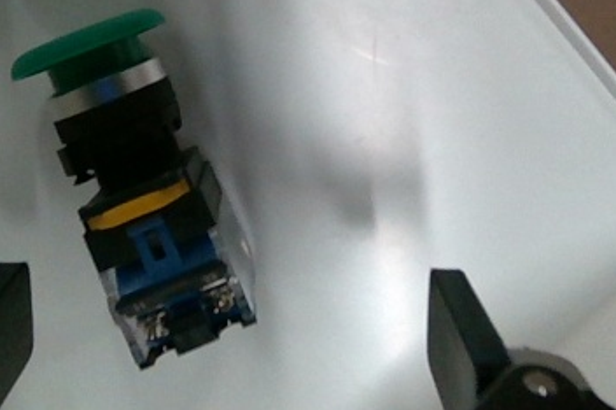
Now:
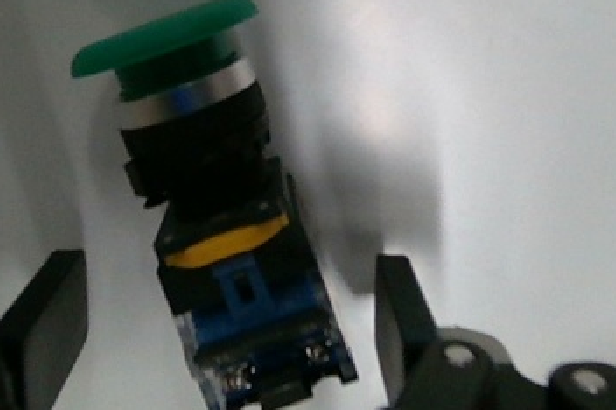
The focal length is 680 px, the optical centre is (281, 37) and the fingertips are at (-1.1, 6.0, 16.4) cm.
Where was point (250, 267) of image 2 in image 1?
[159, 227]
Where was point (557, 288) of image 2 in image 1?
[452, 246]
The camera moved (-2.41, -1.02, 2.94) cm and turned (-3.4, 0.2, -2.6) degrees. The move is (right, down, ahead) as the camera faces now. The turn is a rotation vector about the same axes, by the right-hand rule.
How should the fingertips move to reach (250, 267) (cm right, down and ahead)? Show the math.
In image 1: (159, 227)
Lens distortion: small
Without the rotation = (159, 227) rotated by (3.4, -0.2, 2.6) degrees = (151, 179)
Parallax in x = 151 − 250 = -99 px
Pixels from centre = 151 − 281 = -130 px
Depth = (focal length × move right − pixels from centre × move ahead) / parallax = (680 × (-2.41) − (-130) × 2.94) / (-99) = (-1638.8 − (-382.2)) / (-99) = -1256.6 / (-99) = 12.7 cm
Right of the camera = (x − centre x) × depth / focal length = (250 − 281) × 12.7 / 680 = -0.6 cm
Down from the camera = (y − centre y) × depth / focal length = (267 − 37) × 12.7 / 680 = 4.3 cm
Offset = (right, down, depth) − fingertips = (-0.6, 4.3, 12.7) − (-1.1, 6.0, 16.4) = (0.5, -1.7, -3.7) cm
If I closed now, would that point be between the fingertips? no
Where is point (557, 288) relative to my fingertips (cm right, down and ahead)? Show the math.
In image 1: (452, 246)
Lens distortion: small
Without the rotation = (452, 246) rotated by (3.4, -0.2, 2.6) degrees = (438, 210)
Parallax in x = 438 − 557 = -119 px
Pixels from centre = 438 − 281 = 157 px
Depth = (focal length × move right − pixels from centre × move ahead) / parallax = (680 × (-2.41) − 157 × 2.94) / (-119) = (-1638.8 − 461.58) / (-119) = -2100.38 / (-119) = 17.7 cm
Right of the camera = (x − centre x) × depth / focal length = (557 − 281) × 17.7 / 680 = 7.2 cm
Down from the camera = (y − centre y) × depth / focal length = (288 − 37) × 17.7 / 680 = 6.5 cm
Offset = (right, down, depth) − fingertips = (7.2, 6.5, 17.7) − (-1.1, 6.0, 16.4) = (8.3, 0.5, 1.3) cm
If I closed now, would that point be between the fingertips? no
